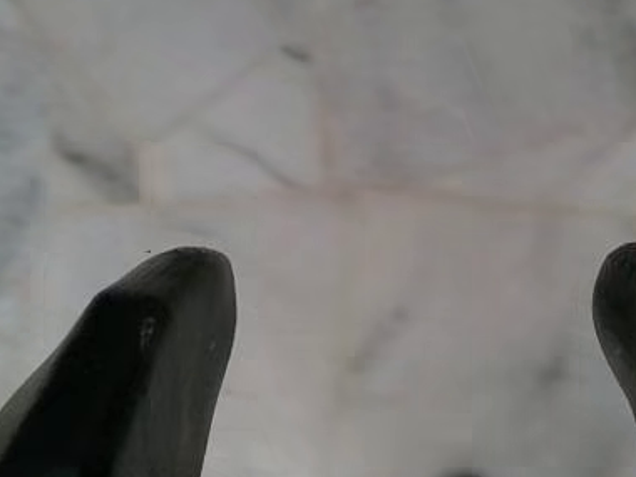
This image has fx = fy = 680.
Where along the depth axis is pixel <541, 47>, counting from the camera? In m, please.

0.790 m.

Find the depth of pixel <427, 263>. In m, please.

0.705 m.

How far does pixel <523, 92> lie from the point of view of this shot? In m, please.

0.780 m.

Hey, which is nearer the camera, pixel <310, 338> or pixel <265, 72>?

Pixel <310, 338>.

